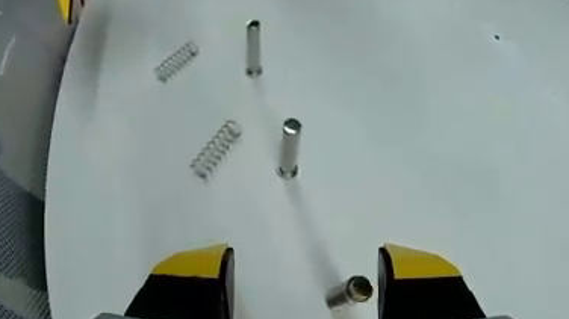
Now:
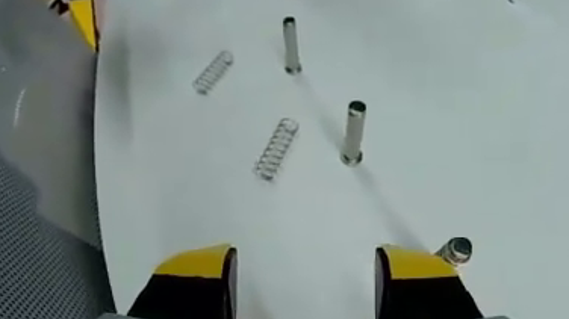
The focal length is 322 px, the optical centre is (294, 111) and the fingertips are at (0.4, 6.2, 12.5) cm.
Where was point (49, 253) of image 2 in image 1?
[0, 204]
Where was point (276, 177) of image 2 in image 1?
[210, 176]
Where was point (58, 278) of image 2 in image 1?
[5, 229]
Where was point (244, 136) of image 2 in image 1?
[188, 131]
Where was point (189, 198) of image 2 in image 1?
[129, 181]
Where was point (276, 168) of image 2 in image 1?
[212, 168]
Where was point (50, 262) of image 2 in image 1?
[0, 213]
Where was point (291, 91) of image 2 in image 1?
[245, 93]
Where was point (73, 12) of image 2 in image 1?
out of view
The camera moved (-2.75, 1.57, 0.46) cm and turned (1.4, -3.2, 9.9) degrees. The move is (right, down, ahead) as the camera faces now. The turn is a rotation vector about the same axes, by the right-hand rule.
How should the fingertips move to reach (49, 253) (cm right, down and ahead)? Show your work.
Match in image 1: (0, 204)
Lens distortion: too large to triangulate
Depth by eye ≈ 17.7 cm
Right of the camera ≈ -19.1 cm
Down from the camera ≈ 11.0 cm
From the fingertips = (right, down, depth) - fingertips = (-19.1, 11.0, 17.7) - (0.4, 6.2, 12.5) = (-19.5, 4.8, 5.2) cm
Is that point where the fingertips would close? no
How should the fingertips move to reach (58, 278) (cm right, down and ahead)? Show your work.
Match in image 1: (5, 229)
Lens distortion: too large to triangulate
Depth by eye ≈ 16.9 cm
Right of the camera ≈ -17.9 cm
Down from the camera ≈ 12.7 cm
From the fingertips = (right, down, depth) - fingertips = (-17.9, 12.7, 16.9) - (0.4, 6.2, 12.5) = (-18.3, 6.5, 4.4) cm
Is that point where the fingertips would close? no
